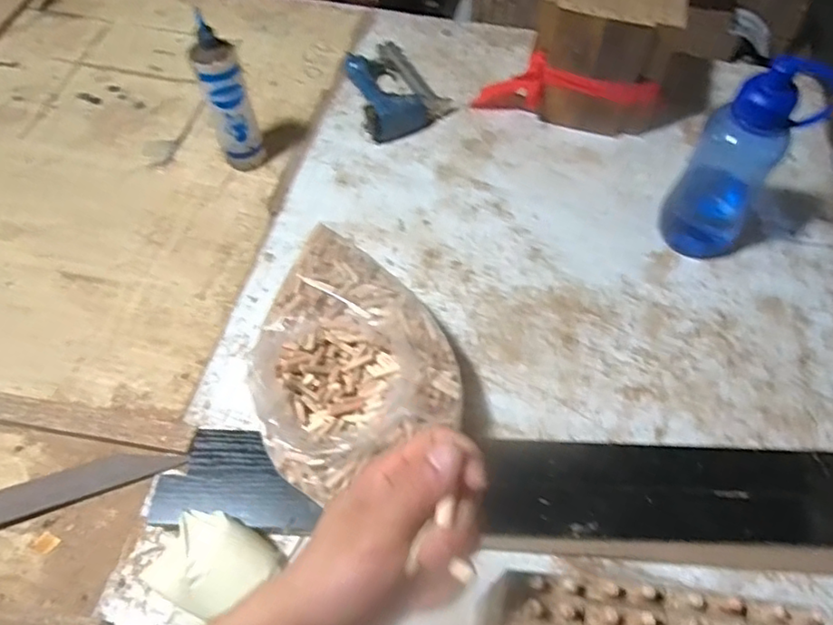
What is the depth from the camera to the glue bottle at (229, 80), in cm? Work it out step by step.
Edge pixels: (194, 7), (253, 168)
Real span across the line of sight: about 23.4 cm
Span in pixels = sqrt((253 - 194)^2 + (168 - 7)^2) = 171 px
Focal length: about 590 px
Depth = focal length * real span / span in pixels = 590 * 23.4 / 171 = 80.7 cm
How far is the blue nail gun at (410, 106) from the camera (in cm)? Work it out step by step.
Edge pixels: (383, 42), (416, 132)
Real span across the line of sight: about 15.5 cm
Span in pixels = sqrt((416 - 383)^2 + (132 - 42)^2) = 96 px
Depth = focal length * real span / span in pixels = 590 * 15.5 / 96 = 95.3 cm
